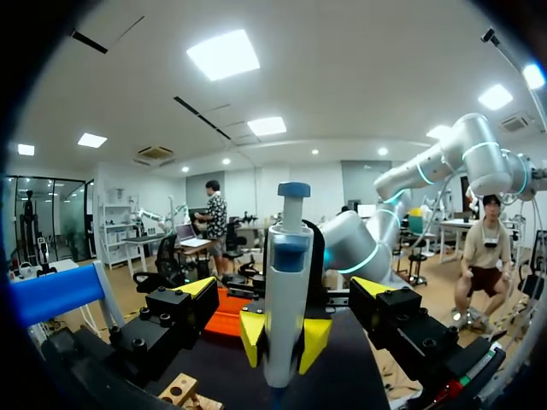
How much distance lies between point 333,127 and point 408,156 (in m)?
3.032

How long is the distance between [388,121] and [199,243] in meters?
3.684

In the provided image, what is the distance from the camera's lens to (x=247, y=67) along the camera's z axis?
140.1 centimetres

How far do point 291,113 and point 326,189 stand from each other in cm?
299.0

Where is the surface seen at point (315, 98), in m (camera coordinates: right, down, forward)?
(0.477, -1.631, 2.164)

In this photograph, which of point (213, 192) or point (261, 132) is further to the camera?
point (261, 132)

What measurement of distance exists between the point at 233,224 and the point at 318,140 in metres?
2.889

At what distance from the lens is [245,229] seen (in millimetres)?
4026

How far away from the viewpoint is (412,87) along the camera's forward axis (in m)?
1.469

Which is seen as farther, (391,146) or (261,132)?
(391,146)

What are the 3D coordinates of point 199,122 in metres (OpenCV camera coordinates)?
(-1.366, -1.512, 2.508)

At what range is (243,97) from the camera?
204.6 centimetres

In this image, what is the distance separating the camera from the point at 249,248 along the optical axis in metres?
4.031

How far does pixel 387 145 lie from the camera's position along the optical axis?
3.623 metres

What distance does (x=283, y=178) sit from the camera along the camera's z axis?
5.243m

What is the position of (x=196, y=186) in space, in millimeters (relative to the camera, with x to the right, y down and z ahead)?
(-3069, -970, 5927)

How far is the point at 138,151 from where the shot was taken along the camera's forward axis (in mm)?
2927

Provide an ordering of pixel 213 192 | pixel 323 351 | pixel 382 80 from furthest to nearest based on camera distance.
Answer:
1. pixel 213 192
2. pixel 382 80
3. pixel 323 351

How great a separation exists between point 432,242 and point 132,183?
7888mm

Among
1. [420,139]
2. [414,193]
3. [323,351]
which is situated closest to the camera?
[323,351]

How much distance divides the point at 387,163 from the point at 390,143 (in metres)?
1.750

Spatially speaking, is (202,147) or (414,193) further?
(414,193)

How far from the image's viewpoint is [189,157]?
3.985 meters
